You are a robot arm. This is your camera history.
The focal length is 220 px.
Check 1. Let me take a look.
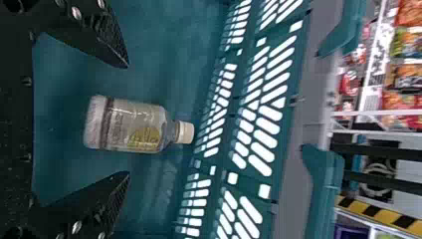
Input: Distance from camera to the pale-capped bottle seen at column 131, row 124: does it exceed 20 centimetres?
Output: yep
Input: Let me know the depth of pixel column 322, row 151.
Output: 15.7 centimetres
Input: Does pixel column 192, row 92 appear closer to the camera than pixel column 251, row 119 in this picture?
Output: nope
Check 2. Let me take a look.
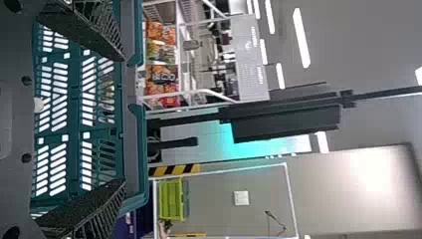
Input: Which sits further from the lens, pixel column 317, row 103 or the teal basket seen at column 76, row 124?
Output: pixel column 317, row 103
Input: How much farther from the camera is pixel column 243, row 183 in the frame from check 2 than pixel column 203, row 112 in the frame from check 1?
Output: 168.4 centimetres
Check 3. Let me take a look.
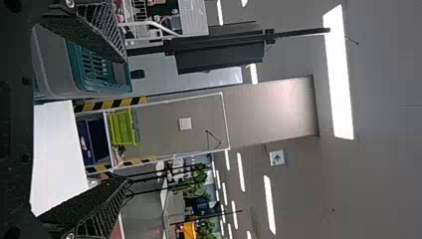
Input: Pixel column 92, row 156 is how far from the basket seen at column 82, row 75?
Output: 166.7 centimetres
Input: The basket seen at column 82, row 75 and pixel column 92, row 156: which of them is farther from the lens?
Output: pixel column 92, row 156
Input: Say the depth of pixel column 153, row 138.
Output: 234.0 centimetres
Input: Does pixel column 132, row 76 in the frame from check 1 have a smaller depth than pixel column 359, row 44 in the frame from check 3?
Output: yep
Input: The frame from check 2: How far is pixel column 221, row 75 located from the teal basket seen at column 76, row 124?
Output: 889.4 centimetres
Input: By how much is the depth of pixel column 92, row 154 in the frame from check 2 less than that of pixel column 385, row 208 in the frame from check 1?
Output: 115.1 centimetres
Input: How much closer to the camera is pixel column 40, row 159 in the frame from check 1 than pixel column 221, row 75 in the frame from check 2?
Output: 882.8 centimetres
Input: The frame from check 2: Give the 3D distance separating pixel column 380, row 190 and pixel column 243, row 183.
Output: 118.2 centimetres
